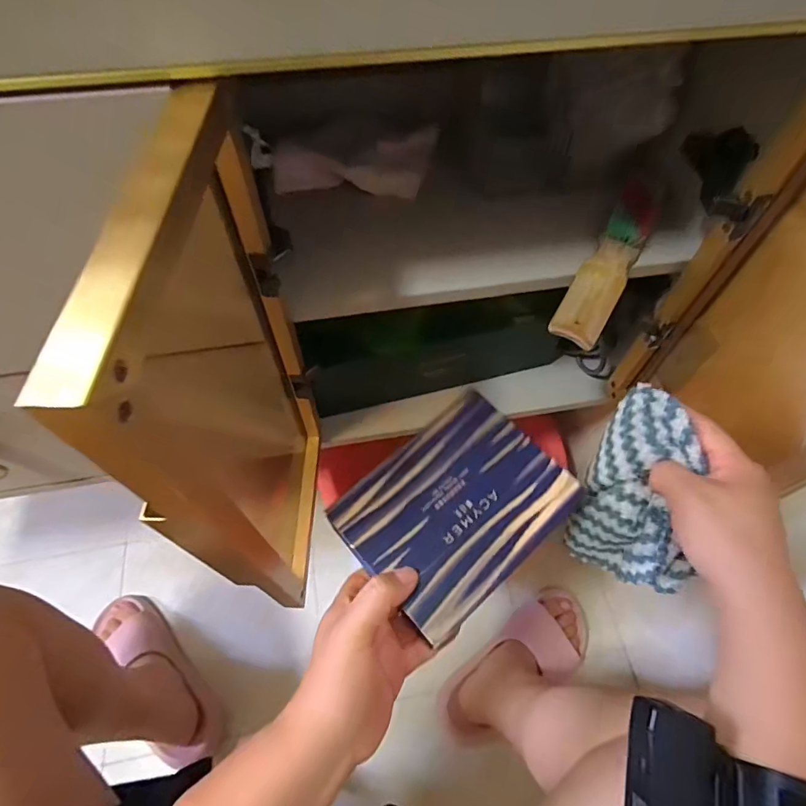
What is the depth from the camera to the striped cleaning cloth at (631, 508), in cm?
34.4
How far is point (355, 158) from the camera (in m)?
0.443
